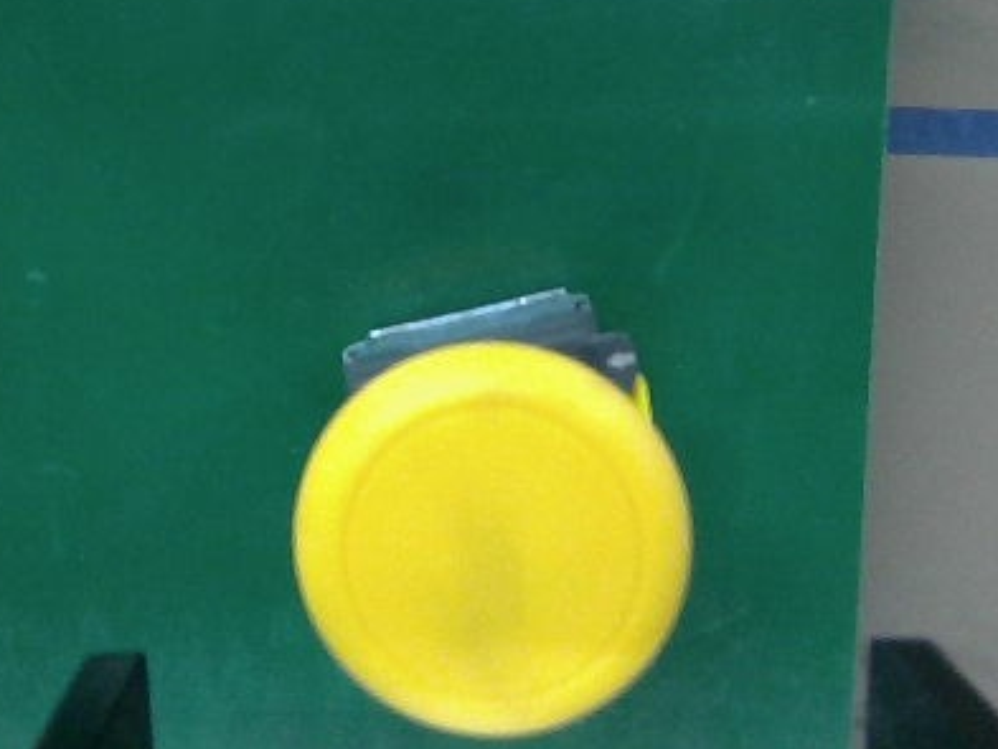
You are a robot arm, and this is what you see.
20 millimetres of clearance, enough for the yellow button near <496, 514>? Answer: no
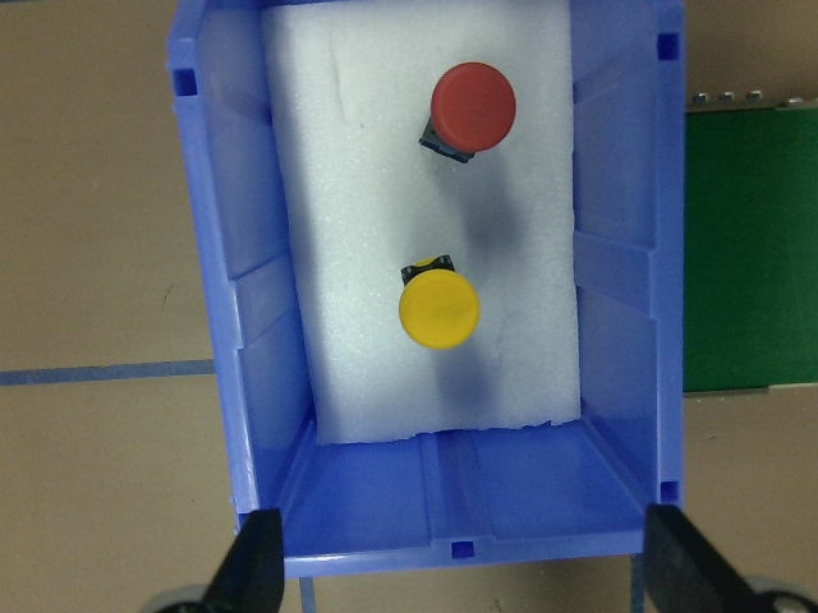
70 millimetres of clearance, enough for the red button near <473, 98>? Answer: yes
